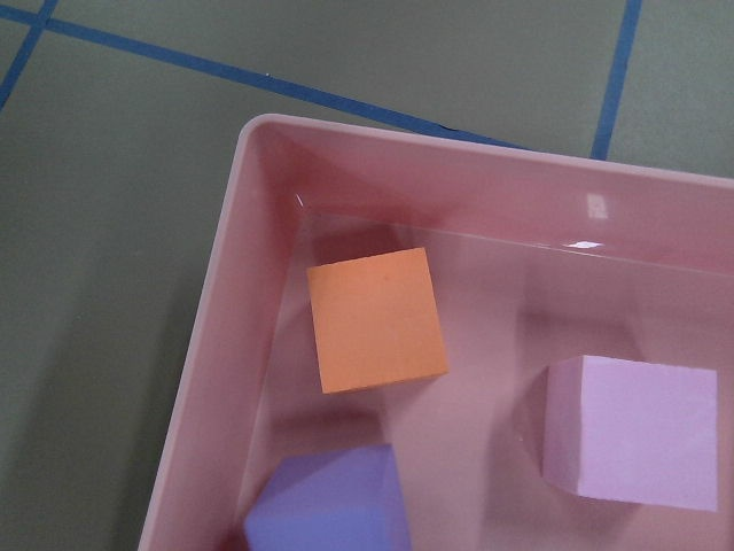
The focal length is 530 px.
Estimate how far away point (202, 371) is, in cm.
23.3
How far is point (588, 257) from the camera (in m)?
0.322
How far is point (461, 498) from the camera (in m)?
0.299
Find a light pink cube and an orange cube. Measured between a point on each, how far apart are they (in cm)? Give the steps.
Light pink cube: at (631, 425), depth ≈ 24.6 cm
Orange cube: at (373, 303), depth ≈ 26.6 cm
Difference across the image ≈ 13.1 cm
Depth difference = 26.6 - 24.6 = 2.0 cm
Straight-line distance = √(difference across the image² + depth difference²) = √(13.1² + 2.0²) = 13.3 cm
